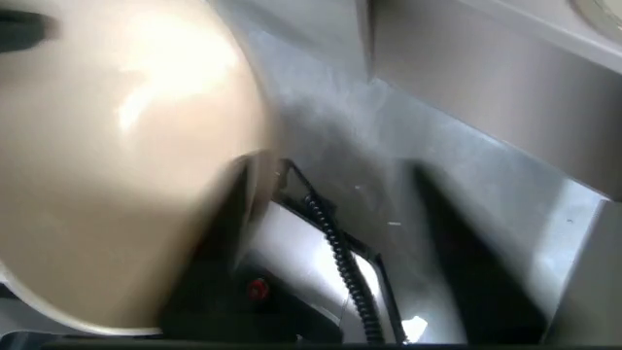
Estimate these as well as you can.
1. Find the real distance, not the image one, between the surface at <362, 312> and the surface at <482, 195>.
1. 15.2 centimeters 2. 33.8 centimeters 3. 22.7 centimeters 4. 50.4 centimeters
2
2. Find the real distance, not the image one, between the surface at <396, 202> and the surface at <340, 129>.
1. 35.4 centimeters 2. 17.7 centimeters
2
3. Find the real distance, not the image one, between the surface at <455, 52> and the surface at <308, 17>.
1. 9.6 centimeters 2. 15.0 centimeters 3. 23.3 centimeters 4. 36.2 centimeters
3
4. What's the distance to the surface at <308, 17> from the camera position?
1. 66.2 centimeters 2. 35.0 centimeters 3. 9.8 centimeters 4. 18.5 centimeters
2
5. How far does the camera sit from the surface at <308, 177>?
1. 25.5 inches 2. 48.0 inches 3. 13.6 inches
1
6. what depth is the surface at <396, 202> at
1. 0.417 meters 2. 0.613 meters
2
